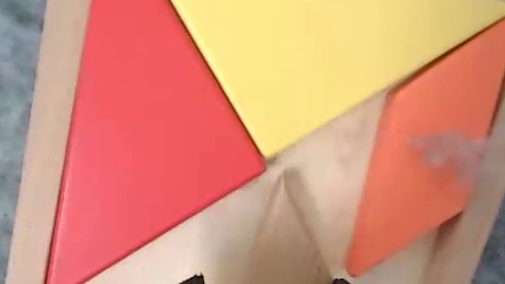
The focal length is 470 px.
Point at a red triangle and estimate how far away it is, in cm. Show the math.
Pixel: (148, 146)
Opposite edges: (70, 132), (264, 164)
Size in pixels = sqrt((264 - 70)^2 + (164 - 132)^2) = 197 px
Real size ≈ 4.9 cm
Depth = focal length * real size / size in pixels = 470 * 4.9 / 197 = 11.7 cm
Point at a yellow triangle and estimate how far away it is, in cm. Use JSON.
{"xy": [313, 43], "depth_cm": 11.2}
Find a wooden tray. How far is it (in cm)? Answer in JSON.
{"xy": [29, 228], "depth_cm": 12.2}
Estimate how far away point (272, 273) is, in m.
0.125
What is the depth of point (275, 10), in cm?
11.1
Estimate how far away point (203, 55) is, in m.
0.113
